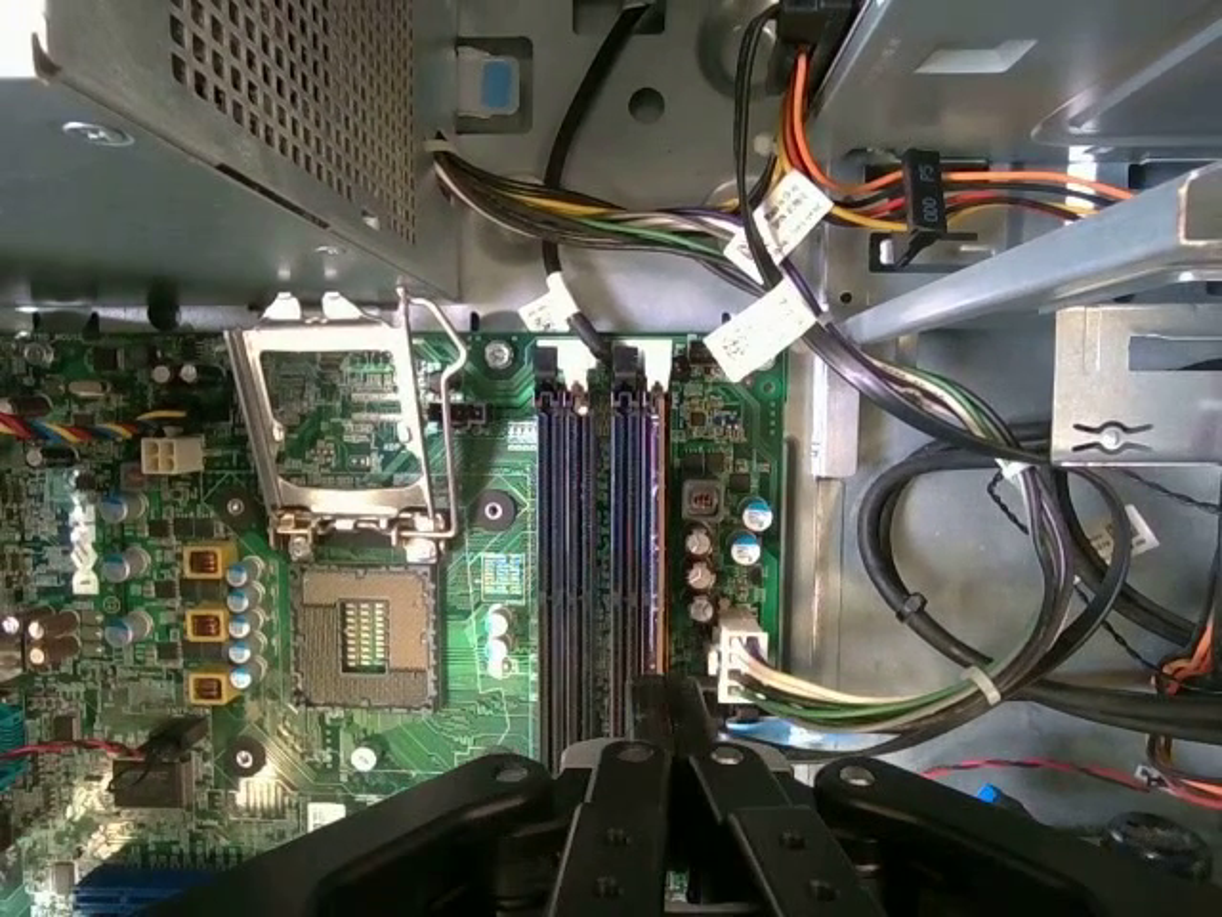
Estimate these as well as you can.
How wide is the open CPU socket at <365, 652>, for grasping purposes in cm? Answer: Somewhere near 4.0 cm.
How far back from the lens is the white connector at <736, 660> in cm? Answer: That's 19.0 cm.
